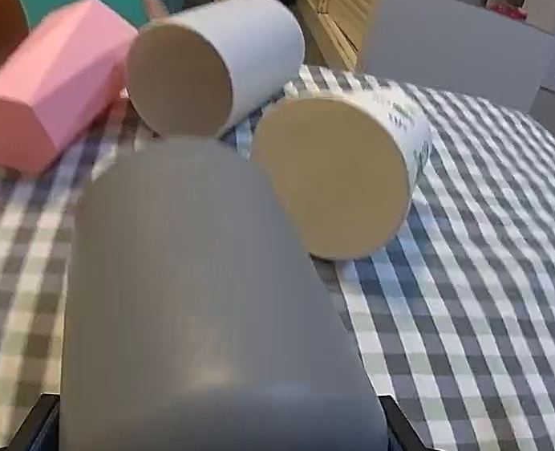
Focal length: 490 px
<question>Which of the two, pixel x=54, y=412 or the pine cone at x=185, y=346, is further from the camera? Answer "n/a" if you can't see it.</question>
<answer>n/a</answer>
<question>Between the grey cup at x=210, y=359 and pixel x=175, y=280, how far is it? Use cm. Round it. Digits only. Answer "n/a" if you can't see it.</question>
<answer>2</answer>
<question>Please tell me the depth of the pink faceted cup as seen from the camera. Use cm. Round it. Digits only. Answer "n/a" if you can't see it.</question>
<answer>21</answer>
